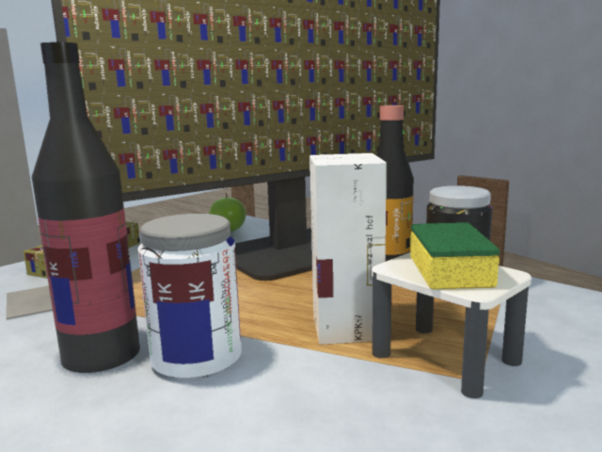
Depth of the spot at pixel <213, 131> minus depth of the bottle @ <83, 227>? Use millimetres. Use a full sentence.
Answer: Along the optical axis, the spot at pixel <213, 131> lies beyond the bottle @ <83, 227> by 250 mm.
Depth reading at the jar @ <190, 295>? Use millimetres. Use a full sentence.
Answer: The camera is separated from the jar @ <190, 295> by 468 mm.
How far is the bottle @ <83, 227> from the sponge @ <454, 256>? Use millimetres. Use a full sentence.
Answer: Going straight from the bottle @ <83, 227> to the sponge @ <454, 256> covers 326 mm.
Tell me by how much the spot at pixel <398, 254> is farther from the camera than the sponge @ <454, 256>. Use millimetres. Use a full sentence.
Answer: The distance from the camera to the spot at pixel <398, 254> minus the distance to the sponge @ <454, 256> comes out to 261 mm.
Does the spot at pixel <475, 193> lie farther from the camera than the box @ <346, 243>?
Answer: Yes
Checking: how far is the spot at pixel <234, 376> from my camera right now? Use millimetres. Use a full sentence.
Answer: The camera is separated from the spot at pixel <234, 376> by 499 mm.
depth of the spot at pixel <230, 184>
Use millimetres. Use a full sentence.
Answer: The spot at pixel <230, 184> lies at roughly 760 mm from the camera.
